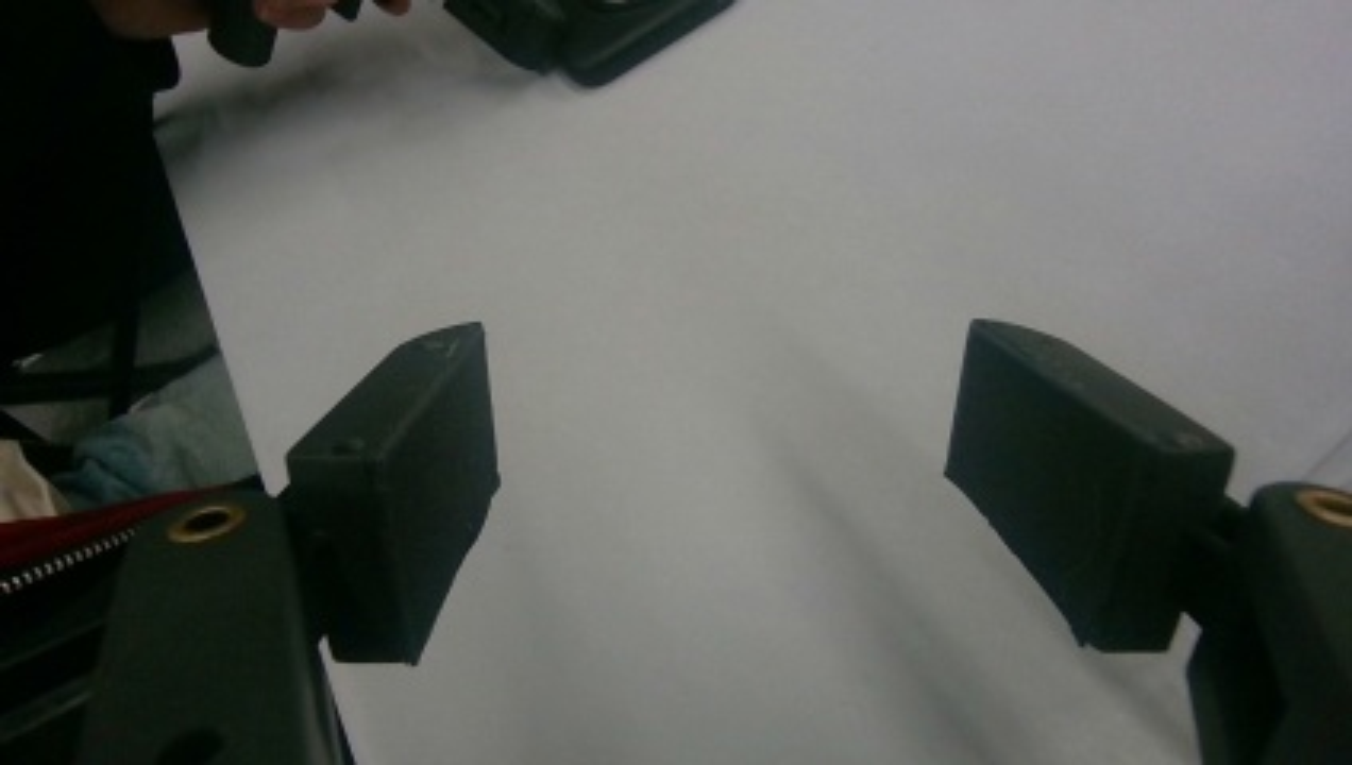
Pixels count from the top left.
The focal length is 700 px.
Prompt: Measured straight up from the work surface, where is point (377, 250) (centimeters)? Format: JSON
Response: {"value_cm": 0.0}

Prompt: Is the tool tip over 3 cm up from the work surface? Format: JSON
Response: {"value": true}

